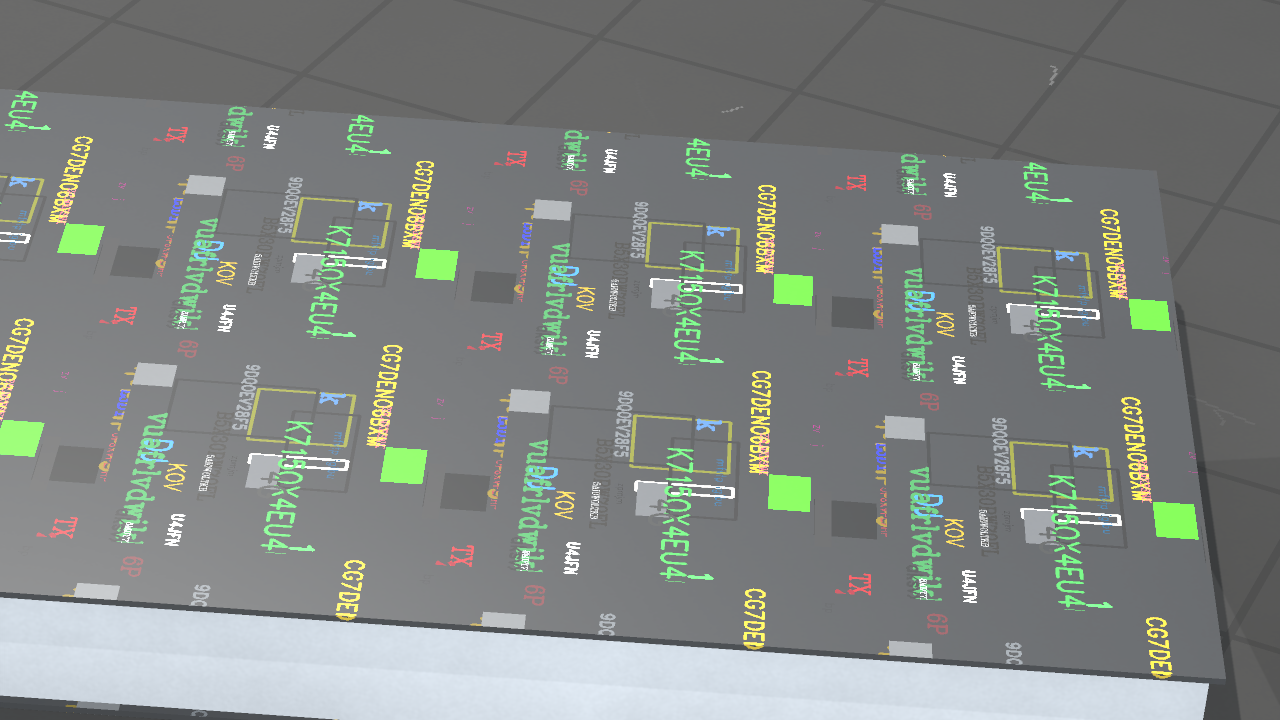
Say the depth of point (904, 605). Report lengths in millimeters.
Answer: 565 mm
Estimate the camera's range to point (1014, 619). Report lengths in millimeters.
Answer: 564 mm
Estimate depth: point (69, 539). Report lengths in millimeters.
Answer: 567 mm
